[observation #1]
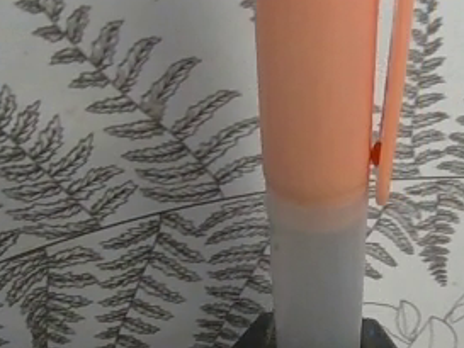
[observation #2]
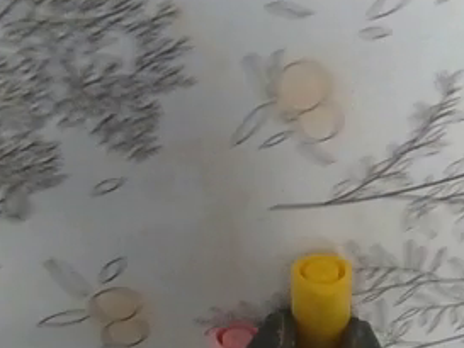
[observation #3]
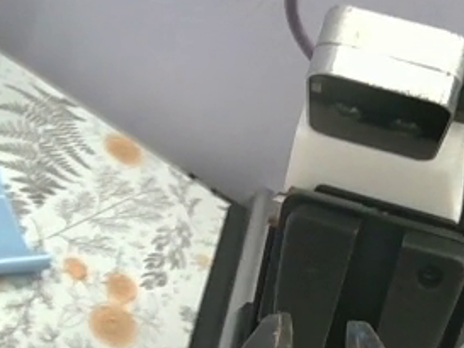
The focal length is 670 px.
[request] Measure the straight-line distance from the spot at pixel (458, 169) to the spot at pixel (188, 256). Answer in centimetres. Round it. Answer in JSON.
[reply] {"estimate_cm": 45}
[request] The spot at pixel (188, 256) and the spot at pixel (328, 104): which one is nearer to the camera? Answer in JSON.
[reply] {"estimate": "spot at pixel (328, 104)"}
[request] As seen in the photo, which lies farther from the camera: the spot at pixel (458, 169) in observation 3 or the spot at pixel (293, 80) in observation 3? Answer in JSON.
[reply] {"estimate": "spot at pixel (293, 80) in observation 3"}
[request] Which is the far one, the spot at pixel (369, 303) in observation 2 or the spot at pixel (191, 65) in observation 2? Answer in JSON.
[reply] {"estimate": "spot at pixel (369, 303) in observation 2"}
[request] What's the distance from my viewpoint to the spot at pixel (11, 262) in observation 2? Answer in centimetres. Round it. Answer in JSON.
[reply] {"estimate_cm": 14}
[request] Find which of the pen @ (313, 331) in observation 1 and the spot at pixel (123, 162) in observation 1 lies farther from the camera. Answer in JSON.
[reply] {"estimate": "spot at pixel (123, 162) in observation 1"}
